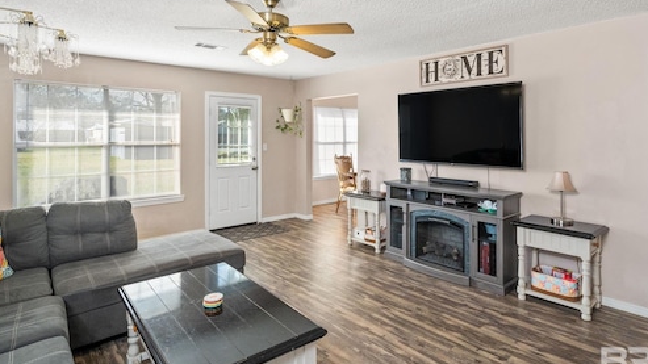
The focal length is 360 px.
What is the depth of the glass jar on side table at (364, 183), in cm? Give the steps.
Edges: (364, 169), (365, 194)
True size ≈ 34.4 cm
Size in the image = sqrt((365 - 364)^2 + (194 - 169)^2) = 25 px
Depth = focal length * true size / size in the image = 360 * 34.4 / 25 = 495.4 cm
